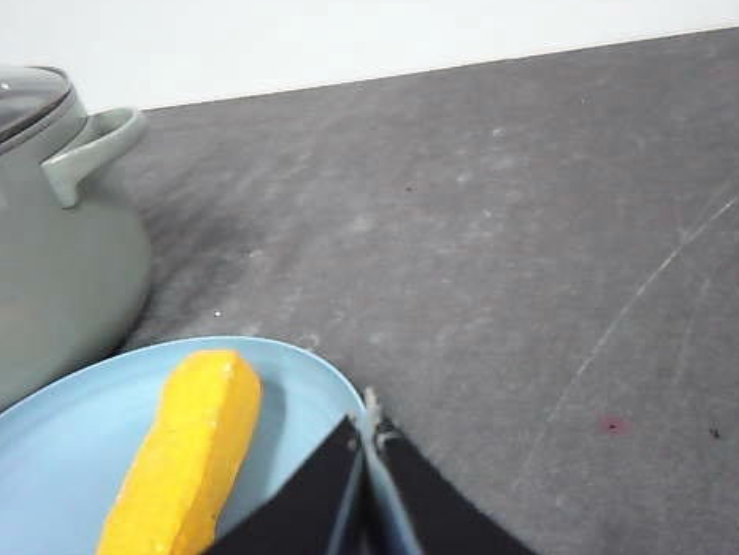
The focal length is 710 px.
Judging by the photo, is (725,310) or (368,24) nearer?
(725,310)

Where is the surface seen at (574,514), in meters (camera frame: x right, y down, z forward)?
(0.074, 0.085, 0.256)

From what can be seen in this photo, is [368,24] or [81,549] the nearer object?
[81,549]

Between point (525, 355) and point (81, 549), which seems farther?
point (525, 355)

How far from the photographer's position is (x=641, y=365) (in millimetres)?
313

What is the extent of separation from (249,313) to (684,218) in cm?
25.5

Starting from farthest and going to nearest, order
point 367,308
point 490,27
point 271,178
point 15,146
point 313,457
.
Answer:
point 490,27
point 271,178
point 367,308
point 15,146
point 313,457

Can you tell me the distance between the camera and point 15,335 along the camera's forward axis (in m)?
0.33

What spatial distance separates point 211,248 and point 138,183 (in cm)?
18.5

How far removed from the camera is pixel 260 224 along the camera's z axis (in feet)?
1.71

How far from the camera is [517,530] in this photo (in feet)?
0.83

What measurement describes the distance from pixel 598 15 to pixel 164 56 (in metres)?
0.47

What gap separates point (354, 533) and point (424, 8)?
27.34 inches

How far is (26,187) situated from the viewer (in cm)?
32.9

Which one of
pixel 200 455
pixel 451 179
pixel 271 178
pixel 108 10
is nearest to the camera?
pixel 200 455

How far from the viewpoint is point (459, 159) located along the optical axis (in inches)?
21.54

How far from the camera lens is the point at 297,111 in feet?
2.40

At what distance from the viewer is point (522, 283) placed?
1.270ft

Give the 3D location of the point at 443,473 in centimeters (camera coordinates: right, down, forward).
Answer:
(2.9, 7.8, 28.5)

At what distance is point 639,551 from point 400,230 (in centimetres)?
27.0

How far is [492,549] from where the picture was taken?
0.08 meters

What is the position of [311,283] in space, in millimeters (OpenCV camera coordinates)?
(-35, 3, 435)

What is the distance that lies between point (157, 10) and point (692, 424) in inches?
28.17
